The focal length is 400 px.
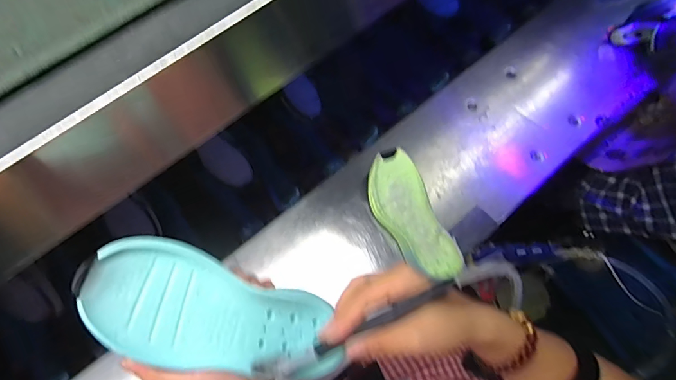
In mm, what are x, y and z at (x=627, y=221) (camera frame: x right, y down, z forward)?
(568, 62, 835)

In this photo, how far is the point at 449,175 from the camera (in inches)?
27.42

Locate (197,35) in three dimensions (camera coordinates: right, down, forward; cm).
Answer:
(-9.3, -10.2, 26.0)

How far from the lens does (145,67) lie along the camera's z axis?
24.9 centimetres

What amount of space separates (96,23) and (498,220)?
0.599 m

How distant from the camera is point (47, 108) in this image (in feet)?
0.778

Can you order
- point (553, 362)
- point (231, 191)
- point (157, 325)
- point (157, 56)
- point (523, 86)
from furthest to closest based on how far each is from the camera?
point (523, 86)
point (231, 191)
point (553, 362)
point (157, 325)
point (157, 56)

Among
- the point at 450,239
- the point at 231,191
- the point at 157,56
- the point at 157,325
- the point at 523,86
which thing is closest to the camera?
the point at 157,56

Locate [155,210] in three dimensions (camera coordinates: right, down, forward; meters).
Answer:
(-0.321, 0.036, 0.681)

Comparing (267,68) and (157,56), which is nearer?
(157,56)

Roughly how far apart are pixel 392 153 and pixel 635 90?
0.493 m

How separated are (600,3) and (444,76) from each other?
0.365 m

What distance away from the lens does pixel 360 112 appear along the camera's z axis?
2.627 feet

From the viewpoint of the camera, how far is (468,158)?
0.712m

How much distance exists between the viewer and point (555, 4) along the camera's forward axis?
912mm

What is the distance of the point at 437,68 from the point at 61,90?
2.340 feet

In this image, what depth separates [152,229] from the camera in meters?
0.671

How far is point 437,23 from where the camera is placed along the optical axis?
844 mm

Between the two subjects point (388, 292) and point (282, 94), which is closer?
point (388, 292)

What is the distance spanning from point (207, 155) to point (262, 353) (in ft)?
1.517

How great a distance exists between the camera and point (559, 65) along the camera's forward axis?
80.2cm

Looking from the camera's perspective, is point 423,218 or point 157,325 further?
point 423,218

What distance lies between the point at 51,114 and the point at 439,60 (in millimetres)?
733
